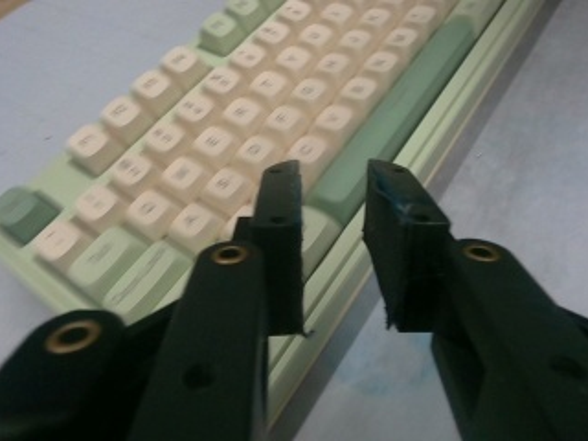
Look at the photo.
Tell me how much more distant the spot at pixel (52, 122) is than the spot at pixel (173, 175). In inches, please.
3.6in.
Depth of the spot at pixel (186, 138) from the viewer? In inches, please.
6.7in.
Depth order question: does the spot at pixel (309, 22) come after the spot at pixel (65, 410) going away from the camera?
Yes.
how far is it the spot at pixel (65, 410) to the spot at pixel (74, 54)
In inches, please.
12.0in.
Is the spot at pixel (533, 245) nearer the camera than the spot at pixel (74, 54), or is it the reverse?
The spot at pixel (533, 245).
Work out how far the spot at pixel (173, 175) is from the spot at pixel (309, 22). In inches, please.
4.2in.
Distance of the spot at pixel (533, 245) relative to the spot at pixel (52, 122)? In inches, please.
10.6in.
